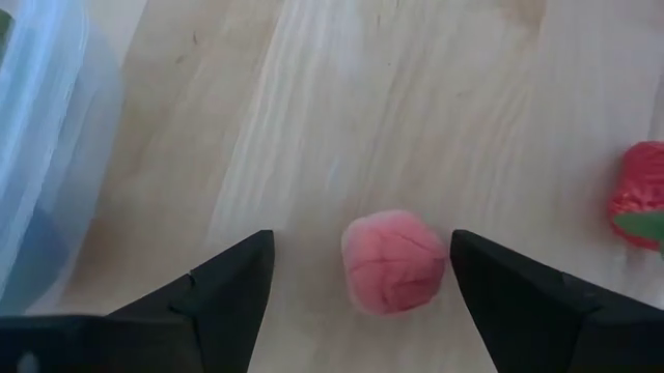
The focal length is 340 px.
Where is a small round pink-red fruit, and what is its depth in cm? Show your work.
Position in the image: (394, 262)
Opposite edges: (345, 269), (447, 253)
Size in the image = sqrt((447 - 345)^2 + (269 - 253)^2) = 103 px
Physical size: about 3.2 cm
Depth = focal length * physical size / size in the image = 340 * 3.2 / 103 = 10.6 cm
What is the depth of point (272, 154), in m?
0.116
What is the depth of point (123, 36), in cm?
12.0
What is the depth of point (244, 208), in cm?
11.4
